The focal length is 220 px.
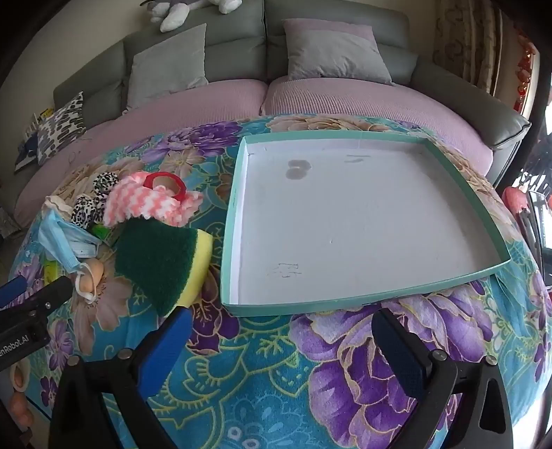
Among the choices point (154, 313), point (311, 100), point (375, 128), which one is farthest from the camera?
point (311, 100)

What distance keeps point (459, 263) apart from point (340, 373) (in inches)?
6.50

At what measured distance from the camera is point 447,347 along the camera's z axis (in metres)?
0.116

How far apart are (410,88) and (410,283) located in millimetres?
1026

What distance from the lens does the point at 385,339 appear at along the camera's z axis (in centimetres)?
7.7

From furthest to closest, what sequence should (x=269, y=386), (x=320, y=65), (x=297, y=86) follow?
1. (x=320, y=65)
2. (x=297, y=86)
3. (x=269, y=386)

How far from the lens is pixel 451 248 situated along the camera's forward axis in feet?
0.567

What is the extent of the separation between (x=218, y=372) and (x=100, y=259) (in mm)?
210

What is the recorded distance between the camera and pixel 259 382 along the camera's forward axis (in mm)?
122

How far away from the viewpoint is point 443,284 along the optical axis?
0.436 feet

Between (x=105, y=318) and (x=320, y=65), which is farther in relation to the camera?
(x=320, y=65)

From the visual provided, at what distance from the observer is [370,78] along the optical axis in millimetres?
620

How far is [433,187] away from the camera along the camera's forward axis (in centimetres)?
23.3

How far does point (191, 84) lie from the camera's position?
68.2 cm

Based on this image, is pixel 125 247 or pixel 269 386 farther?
pixel 125 247

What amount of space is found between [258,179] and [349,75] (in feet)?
2.248

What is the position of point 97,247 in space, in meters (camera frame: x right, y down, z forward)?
(-0.234, 0.023, 0.209)

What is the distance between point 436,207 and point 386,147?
12.6 cm

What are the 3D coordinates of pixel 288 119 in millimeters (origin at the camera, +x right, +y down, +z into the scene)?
(23, -202, 380)

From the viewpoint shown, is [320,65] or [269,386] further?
[320,65]

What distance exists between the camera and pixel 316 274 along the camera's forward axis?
17.5 cm

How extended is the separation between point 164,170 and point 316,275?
28.2cm

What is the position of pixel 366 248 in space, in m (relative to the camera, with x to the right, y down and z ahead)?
(0.083, 0.021, 0.186)
